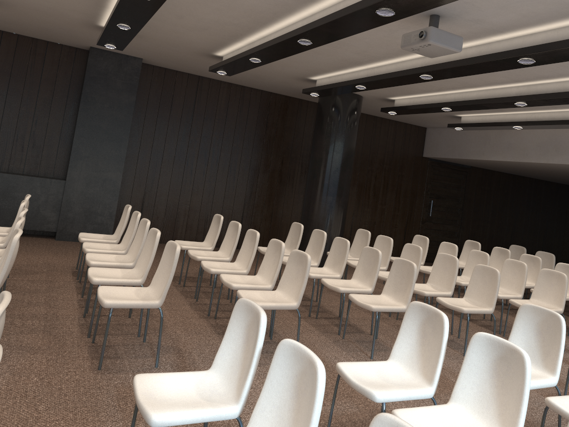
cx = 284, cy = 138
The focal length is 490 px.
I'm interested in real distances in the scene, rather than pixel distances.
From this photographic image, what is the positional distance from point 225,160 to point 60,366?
6.03 m

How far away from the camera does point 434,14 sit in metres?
4.24

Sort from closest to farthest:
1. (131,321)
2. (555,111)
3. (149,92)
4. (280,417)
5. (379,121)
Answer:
1. (280,417)
2. (131,321)
3. (555,111)
4. (149,92)
5. (379,121)

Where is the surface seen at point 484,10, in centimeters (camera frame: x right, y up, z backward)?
(164, 104, -400)

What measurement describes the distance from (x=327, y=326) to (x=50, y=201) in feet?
16.1

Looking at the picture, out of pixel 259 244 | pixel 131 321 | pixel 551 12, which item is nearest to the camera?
pixel 551 12

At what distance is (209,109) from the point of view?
921 centimetres

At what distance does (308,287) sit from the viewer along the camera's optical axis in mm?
7124

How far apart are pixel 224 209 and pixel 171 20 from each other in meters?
4.57

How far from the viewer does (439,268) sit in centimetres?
618

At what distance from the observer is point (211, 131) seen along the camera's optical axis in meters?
9.23

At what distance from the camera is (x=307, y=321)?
543cm

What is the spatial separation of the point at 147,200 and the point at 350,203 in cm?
433

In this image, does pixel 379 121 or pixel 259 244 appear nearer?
pixel 259 244

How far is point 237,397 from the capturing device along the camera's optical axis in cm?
234

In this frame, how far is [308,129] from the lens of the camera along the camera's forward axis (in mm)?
10143

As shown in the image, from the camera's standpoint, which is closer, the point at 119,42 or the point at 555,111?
the point at 119,42

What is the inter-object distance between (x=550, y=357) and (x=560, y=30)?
8.49ft

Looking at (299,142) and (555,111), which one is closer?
(555,111)

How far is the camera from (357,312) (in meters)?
6.12

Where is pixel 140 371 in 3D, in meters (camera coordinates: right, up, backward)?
(-1.05, -1.71, -3.58)

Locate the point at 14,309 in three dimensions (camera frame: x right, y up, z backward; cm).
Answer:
(-246, -156, -445)

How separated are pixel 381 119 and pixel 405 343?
8.08 metres
